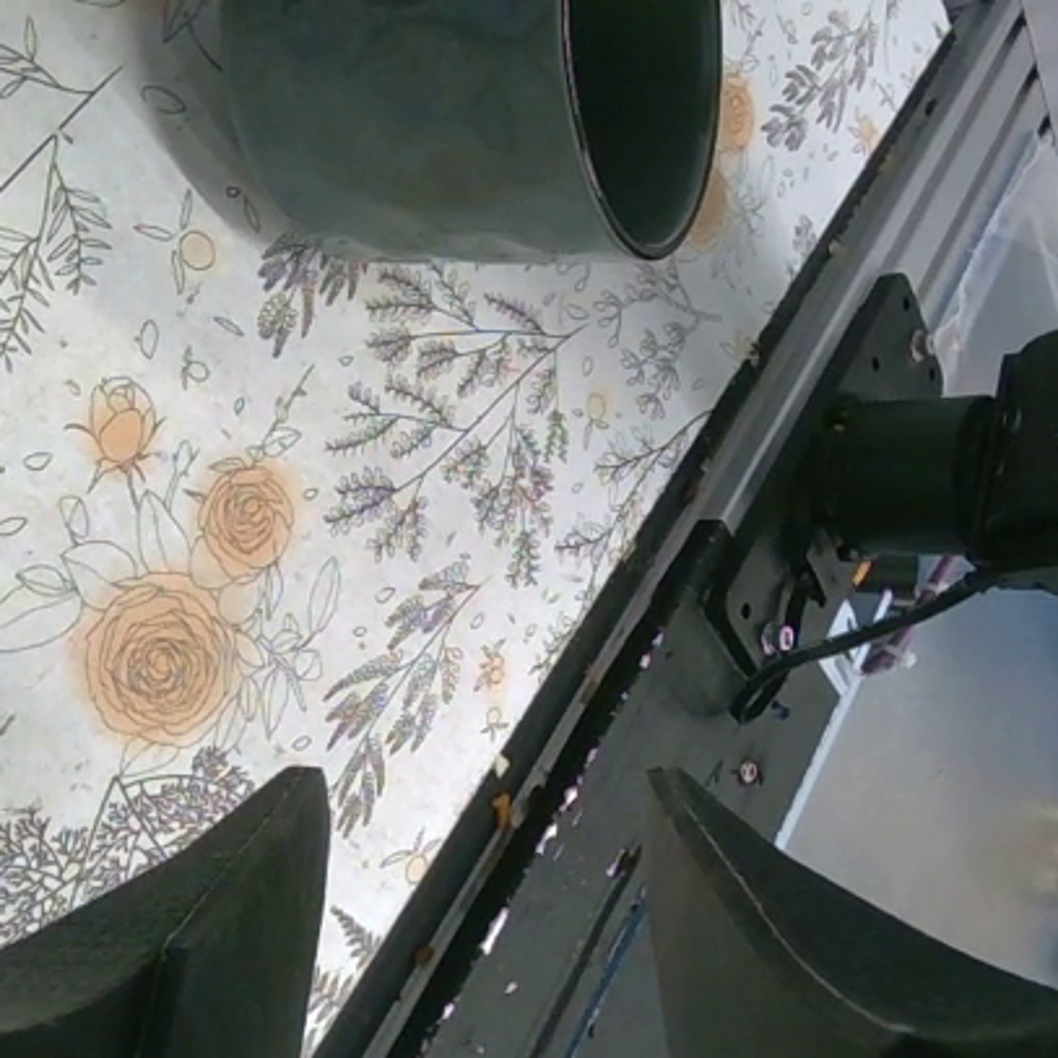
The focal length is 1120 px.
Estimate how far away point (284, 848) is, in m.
0.11
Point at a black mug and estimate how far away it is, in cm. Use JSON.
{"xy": [466, 128], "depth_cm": 21.8}
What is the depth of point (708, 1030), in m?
0.10
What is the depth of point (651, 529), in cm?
39.6
